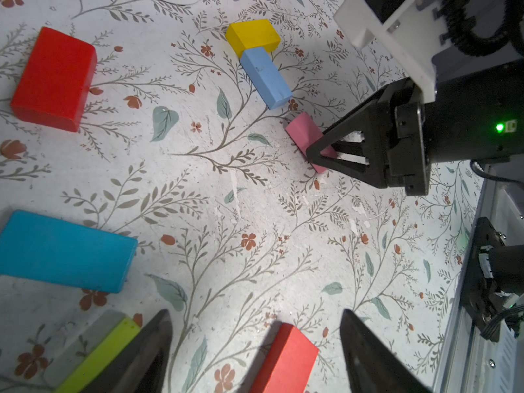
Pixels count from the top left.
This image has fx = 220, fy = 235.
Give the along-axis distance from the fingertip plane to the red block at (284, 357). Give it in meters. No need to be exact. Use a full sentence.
The approach-axis offset between the TCP and the red block at (284, 357) is 0.03 meters.
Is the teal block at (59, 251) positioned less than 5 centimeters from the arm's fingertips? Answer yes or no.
No
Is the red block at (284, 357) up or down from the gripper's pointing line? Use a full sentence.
For pointing at the red block at (284, 357), the required vertical shift in the end effector's frame is down.
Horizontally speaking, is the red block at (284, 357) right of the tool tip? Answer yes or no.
Yes
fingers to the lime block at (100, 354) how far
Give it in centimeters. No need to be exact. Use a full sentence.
From the end effector fingertips to the lime block at (100, 354) it is 8 centimeters.
